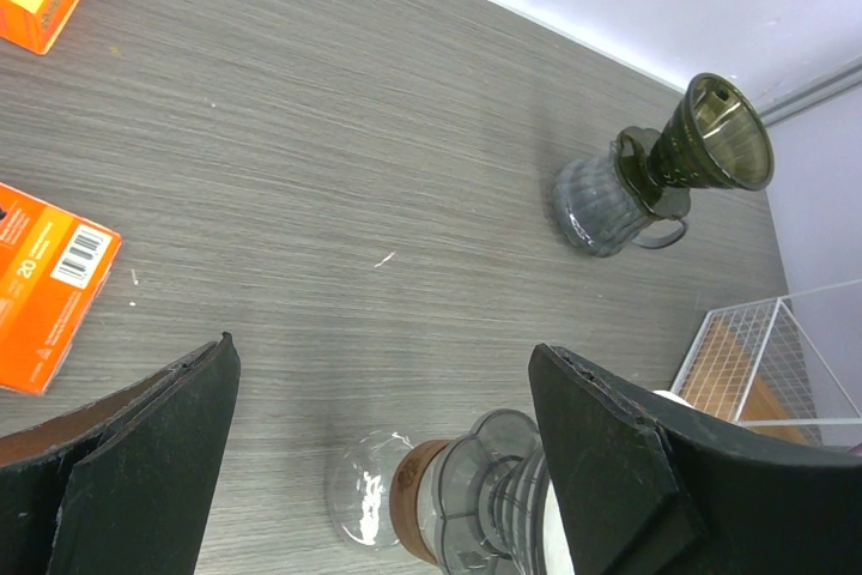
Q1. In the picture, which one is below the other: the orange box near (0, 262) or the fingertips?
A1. The fingertips

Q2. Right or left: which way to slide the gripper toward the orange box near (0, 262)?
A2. Left

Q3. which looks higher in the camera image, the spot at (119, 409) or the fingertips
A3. The fingertips

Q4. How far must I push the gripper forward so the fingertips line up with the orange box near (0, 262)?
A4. 4.3 inches

